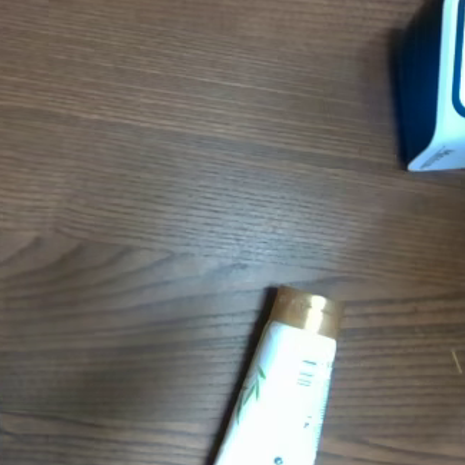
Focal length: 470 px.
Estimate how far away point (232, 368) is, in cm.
34.0
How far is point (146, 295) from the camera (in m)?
0.34
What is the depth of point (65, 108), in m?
0.34
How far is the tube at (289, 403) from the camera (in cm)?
32.6
